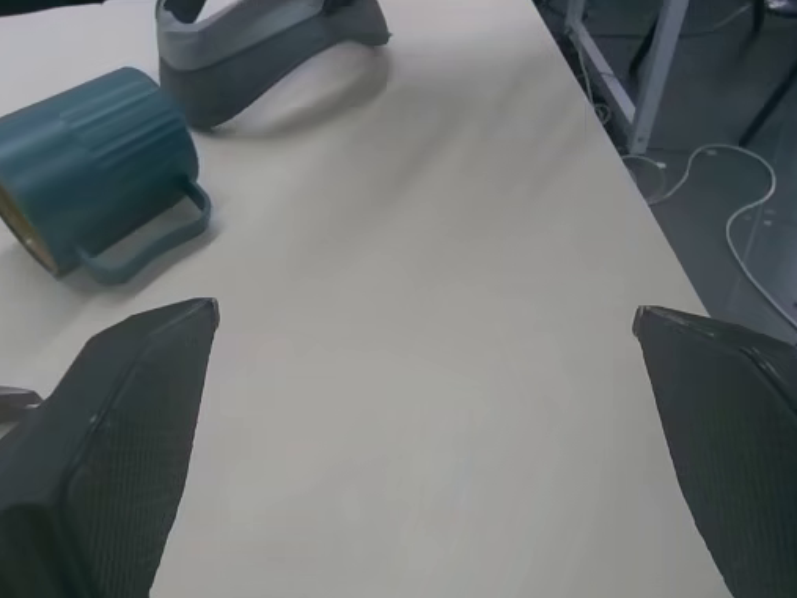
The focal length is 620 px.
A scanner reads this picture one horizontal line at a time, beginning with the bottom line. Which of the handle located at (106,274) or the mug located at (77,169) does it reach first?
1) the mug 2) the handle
2
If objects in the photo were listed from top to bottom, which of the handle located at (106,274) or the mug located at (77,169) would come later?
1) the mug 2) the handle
2
